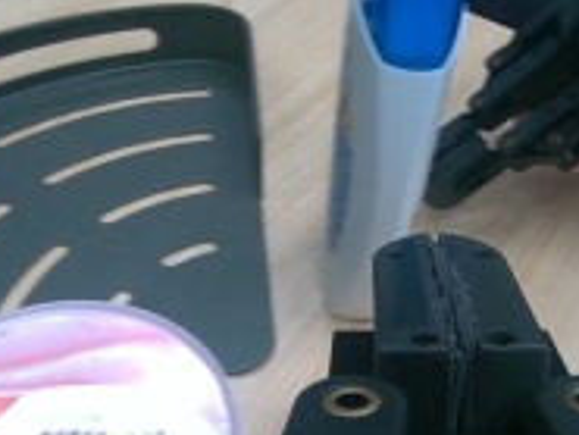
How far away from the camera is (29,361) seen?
0.643ft

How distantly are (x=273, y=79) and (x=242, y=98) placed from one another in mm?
32

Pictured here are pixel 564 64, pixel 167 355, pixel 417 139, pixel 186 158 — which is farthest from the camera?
pixel 186 158

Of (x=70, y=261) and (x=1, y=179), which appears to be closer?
(x=70, y=261)

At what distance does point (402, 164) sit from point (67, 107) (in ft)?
0.755

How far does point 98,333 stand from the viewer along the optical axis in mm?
203

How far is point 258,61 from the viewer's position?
1.442ft

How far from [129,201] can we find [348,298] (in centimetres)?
12.3

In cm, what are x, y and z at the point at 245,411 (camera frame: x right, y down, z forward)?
(-1.7, 7.6, 26.3)

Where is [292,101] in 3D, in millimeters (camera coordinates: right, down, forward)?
(3, -68, 410)

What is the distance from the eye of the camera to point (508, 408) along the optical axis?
7.5 cm

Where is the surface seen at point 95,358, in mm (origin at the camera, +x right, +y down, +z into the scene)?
(-54, 40, 198)

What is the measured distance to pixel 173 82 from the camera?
0.412 m

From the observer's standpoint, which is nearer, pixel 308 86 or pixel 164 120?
pixel 164 120

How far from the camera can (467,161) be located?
1.042 ft

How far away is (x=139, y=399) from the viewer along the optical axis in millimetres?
189

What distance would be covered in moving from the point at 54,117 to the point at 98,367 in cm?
22.2

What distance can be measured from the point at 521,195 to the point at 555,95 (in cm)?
6.6

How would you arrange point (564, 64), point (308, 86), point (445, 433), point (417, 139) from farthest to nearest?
point (308, 86), point (564, 64), point (417, 139), point (445, 433)

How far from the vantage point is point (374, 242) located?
0.252 metres

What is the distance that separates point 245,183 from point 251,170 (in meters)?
0.010

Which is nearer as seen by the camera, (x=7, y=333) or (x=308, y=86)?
(x=7, y=333)

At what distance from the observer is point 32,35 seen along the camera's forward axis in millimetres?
377
